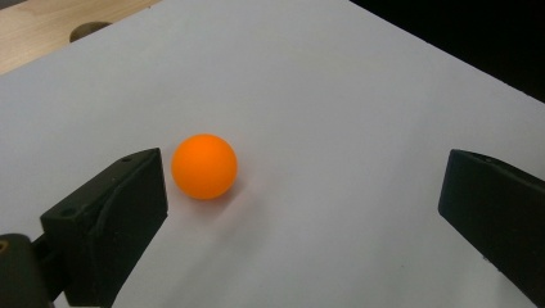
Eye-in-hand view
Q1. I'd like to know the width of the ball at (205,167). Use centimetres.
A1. I'd say 3.8 cm.

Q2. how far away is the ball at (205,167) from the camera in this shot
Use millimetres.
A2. The ball at (205,167) sits about 160 mm away.

